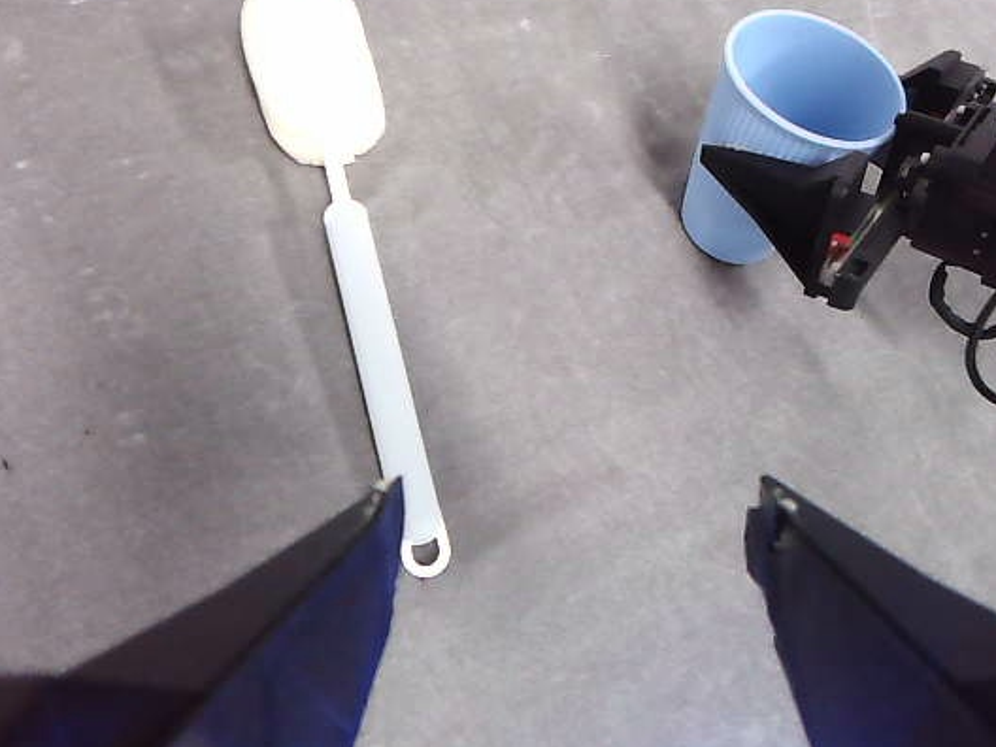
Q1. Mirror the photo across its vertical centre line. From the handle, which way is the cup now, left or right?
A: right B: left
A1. B

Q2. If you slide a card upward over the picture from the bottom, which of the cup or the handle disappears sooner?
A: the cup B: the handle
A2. B

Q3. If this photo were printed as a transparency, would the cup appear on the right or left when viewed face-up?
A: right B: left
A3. A

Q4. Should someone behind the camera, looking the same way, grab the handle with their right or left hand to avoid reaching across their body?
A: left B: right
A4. A

